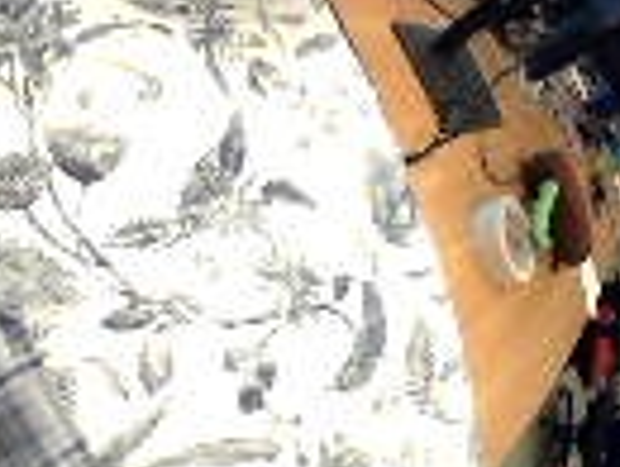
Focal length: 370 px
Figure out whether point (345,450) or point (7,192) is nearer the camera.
point (7,192)
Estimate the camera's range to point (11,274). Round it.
6 inches
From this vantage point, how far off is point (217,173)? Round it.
10 inches
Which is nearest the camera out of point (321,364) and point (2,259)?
point (2,259)
